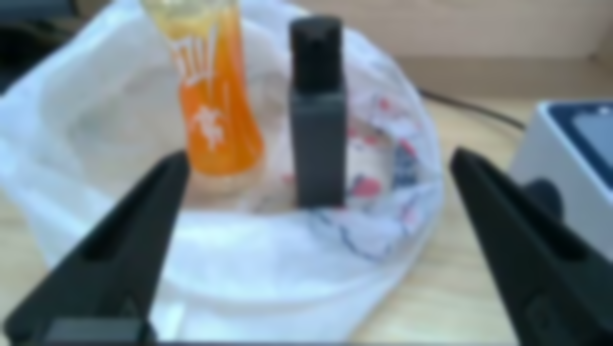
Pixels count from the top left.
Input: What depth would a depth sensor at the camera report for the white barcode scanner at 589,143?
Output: About 21.1 centimeters
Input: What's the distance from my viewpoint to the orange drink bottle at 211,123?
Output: About 24.9 centimeters
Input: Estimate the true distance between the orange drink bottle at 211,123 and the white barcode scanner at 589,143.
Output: About 24.5 centimeters
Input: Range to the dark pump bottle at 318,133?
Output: About 21.1 centimeters
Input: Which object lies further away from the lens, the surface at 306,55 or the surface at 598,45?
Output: The surface at 598,45
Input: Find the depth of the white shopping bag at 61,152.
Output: About 18.9 centimeters
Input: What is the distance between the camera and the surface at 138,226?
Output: About 8.6 centimeters
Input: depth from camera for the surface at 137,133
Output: About 26.5 centimeters
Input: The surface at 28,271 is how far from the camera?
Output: About 24.2 centimeters
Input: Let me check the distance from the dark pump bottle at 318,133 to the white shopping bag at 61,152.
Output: About 14.8 centimeters
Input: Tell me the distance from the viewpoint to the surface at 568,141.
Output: About 21.2 centimeters
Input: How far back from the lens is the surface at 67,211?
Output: About 17.2 centimeters
